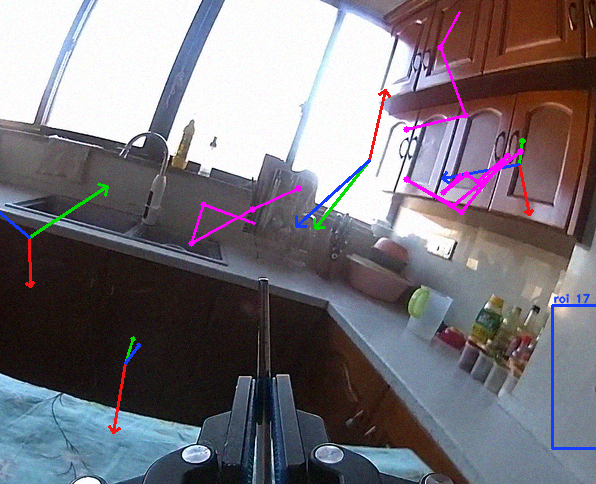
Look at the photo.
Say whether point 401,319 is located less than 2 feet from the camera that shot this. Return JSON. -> {"result": false}
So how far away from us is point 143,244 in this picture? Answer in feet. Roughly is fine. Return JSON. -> {"result_ft": 3}
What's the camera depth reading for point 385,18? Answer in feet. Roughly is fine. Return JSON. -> {"result_ft": 6}
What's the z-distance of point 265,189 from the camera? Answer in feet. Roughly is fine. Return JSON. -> {"result_ft": 5}
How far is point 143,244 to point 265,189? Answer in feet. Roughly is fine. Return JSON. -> {"result_ft": 2}
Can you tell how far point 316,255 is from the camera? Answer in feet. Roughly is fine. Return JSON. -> {"result_ft": 5}
